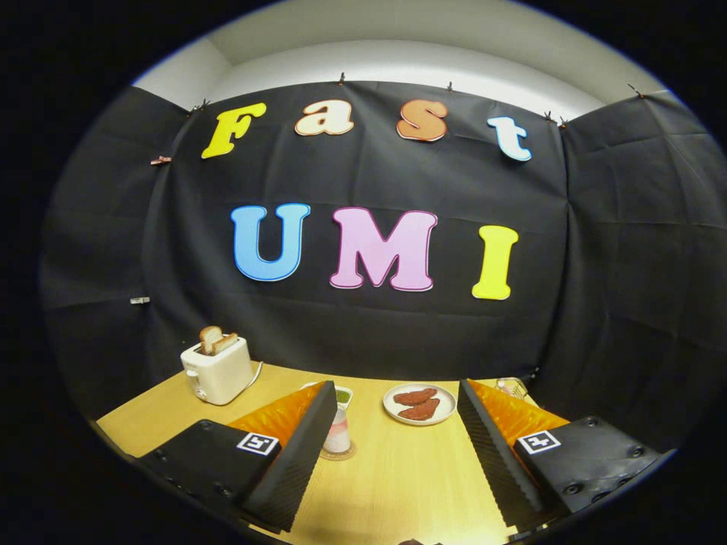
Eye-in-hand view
**Question:** Of the round brown coaster near (337, 456) and the white plate near (420, 403), which sits deeper in the scene?
**Answer:** The white plate.

**Question:** distance from camera to the white toaster near (217, 369) in cm?
**Answer:** 50.4 cm.

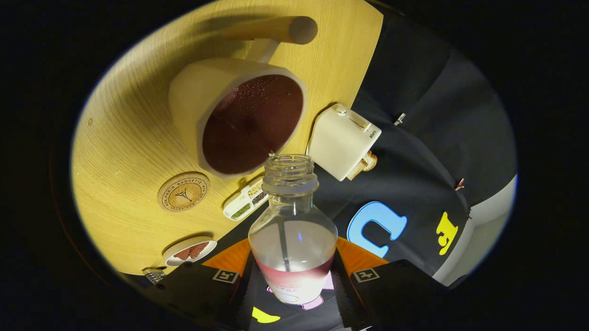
**Question:** Of the white toaster near (342, 139) and the round cork coaster near (183, 191), which sits deeper in the scene?
**Answer:** The white toaster.

**Question:** distance from camera to the bottle near (293, 241) in cm?
**Answer:** 8.1 cm.

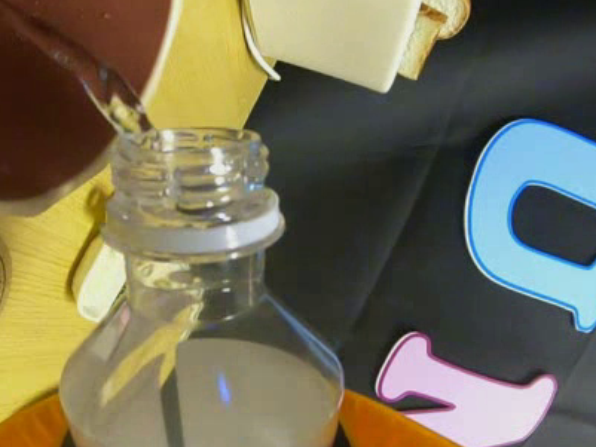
**Question:** Of point (541, 422) and point (378, 74), which sits deeper in the scene?
**Answer:** Point (541, 422).

**Question:** distance from camera to point (556, 82) in cm?
**Answer:** 68.6 cm.

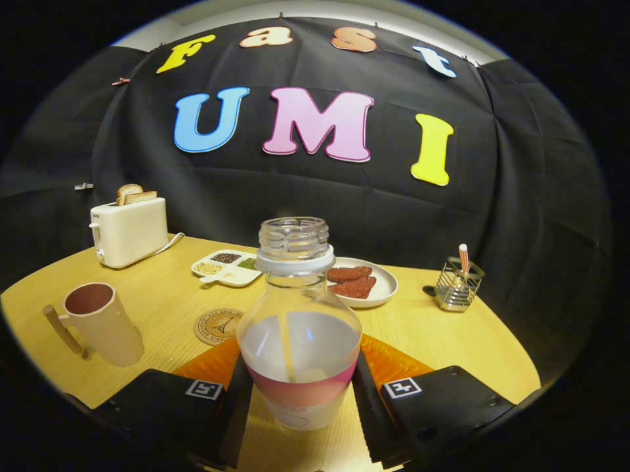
**Question:** Of point (363, 98) and the table near (457, 340), which sits deeper in the scene?
**Answer:** Point (363, 98).

**Question:** distance from camera to point (385, 129) in cm?
**Answer:** 60.3 cm.

